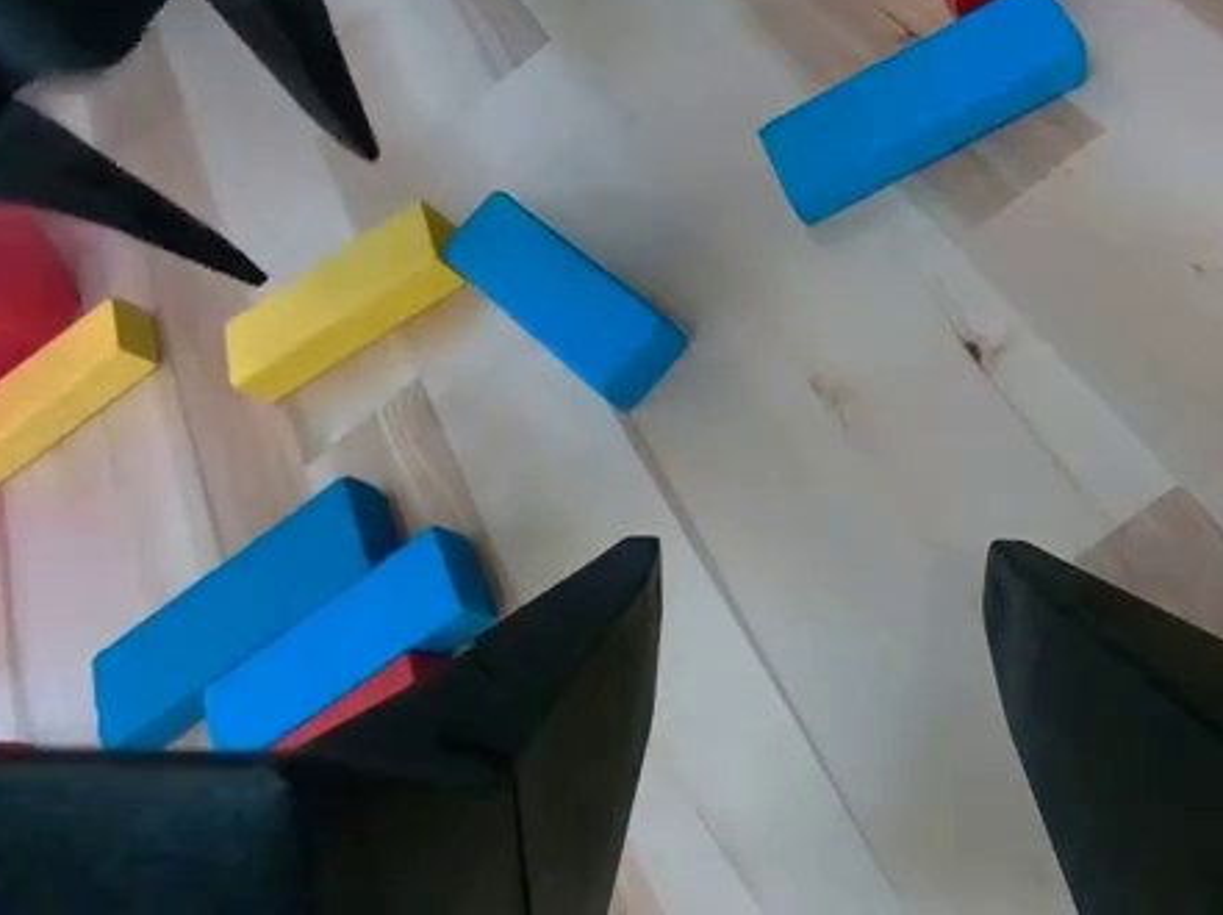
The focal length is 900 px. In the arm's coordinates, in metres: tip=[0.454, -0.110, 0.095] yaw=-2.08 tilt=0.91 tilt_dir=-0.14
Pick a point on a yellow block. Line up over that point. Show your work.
Yellow block: pixel (65, 384)
Where the gripper would land: (974, 696)
Gap right in the image ≈ -0.273 m
Gap up in the image ≈ 0.112 m
Image right, in the arm's axes = (cos(yaw), sin(yaw)) = (cos(-2.08), sin(-2.08)) = (-0.487, -0.873)
Image up, in the arm's axes = (-sin(yaw), cos(yaw)) = (0.873, -0.487)
Move = gap right × image right + gap up × image up = -0.273 × (-0.487, -0.873) + 0.112 × (0.873, -0.487) = (0.231, 0.184) m
Target = tip + move = (0.454, -0.110) + (0.231, 0.184) = (0.685, 0.074) m
Distance to move = √(0.231² + 0.184²) = 0.295 m
Lined up to begin with (within 0.02 m)? 0.295 ≥ 0.02, so no
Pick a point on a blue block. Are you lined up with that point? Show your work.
Blue block: pixel (311, 555)
Where the gripper would land: (974, 696)
Gap right in the image ≈ -0.157 m
Gap up in the image ≈ 0.042 m
Image right, in the arm's axes = (cos(yaw), sin(yaw)) = (cos(-2.08), sin(-2.08)) = (-0.487, -0.873)
Image up, in the arm's axes = (-sin(yaw), cos(yaw)) = (0.873, -0.487)
Move = gap right × image right + gap up × image up = -0.157 × (-0.487, -0.873) + 0.042 × (0.873, -0.487) = (0.113, 0.117) m
Target = tip + move = (0.454, -0.110) + (0.113, 0.117) = (0.567, 0.007) m
Distance to move = √(0.113² + 0.117²) = 0.163 m
Lined up (within 0.02 m)? 0.163 ≥ 0.02, so no
